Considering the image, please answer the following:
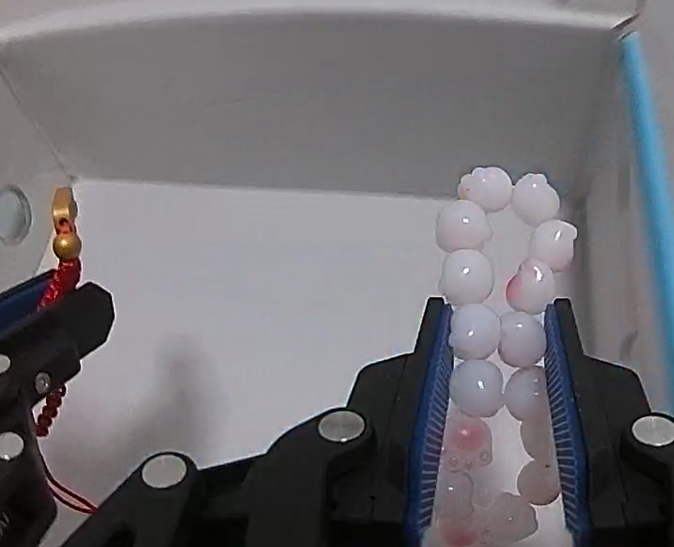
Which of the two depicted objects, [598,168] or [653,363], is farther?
[598,168]

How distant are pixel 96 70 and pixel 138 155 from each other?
0.214 feet

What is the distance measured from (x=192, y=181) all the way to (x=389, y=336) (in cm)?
15.5

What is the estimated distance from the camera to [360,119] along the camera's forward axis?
0.269 m

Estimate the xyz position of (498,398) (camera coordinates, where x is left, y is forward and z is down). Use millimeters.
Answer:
(-32, 113, 26)

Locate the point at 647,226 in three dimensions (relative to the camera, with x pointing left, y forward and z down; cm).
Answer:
(-9.4, 15.8, -1.3)

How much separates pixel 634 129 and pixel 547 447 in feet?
0.404

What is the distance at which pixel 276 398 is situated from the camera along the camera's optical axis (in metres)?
0.274

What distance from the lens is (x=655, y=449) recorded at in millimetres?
68

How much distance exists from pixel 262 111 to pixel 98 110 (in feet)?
0.342

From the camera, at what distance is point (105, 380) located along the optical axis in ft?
0.966

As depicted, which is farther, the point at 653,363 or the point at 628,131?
the point at 628,131

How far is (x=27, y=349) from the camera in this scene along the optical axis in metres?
0.128

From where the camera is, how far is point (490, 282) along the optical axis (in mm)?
118

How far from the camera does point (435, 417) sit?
9.3 centimetres

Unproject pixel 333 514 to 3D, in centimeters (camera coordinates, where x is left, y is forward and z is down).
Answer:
(0.2, 7.3, 3.2)

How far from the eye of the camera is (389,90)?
248mm

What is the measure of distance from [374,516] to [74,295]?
4.46 inches

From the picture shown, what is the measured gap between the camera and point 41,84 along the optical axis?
29.0cm

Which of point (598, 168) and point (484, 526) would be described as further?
point (598, 168)

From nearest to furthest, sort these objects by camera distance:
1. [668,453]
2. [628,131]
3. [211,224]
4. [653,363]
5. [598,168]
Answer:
[668,453], [653,363], [628,131], [598,168], [211,224]

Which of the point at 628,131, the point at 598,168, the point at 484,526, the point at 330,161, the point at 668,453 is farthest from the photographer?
the point at 330,161

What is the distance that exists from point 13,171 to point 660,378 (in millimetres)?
346
